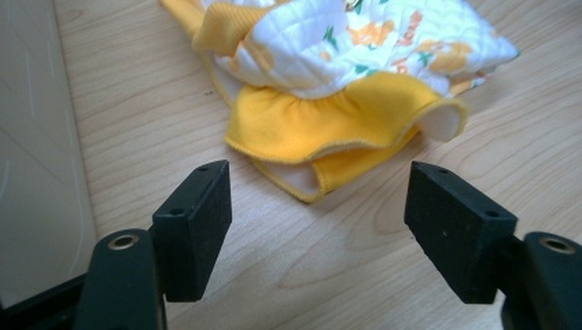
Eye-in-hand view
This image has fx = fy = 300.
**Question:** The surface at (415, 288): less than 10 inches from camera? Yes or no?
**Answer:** Yes.

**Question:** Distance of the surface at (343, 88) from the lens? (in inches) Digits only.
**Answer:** 4.9

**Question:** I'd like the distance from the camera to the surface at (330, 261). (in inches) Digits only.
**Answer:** 4.7

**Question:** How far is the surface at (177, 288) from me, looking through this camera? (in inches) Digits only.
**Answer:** 2.7

